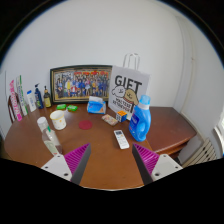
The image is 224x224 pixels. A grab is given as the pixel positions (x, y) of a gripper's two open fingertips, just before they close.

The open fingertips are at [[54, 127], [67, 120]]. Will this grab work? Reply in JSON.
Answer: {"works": false, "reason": "slips"}

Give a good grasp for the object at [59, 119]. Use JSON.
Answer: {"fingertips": [[52, 124], [65, 118]]}

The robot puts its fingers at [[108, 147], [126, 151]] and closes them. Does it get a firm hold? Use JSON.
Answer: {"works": false, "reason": "slips"}

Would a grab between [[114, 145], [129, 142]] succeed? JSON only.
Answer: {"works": true}

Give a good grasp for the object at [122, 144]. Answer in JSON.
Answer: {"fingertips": [[112, 140], [127, 138]]}

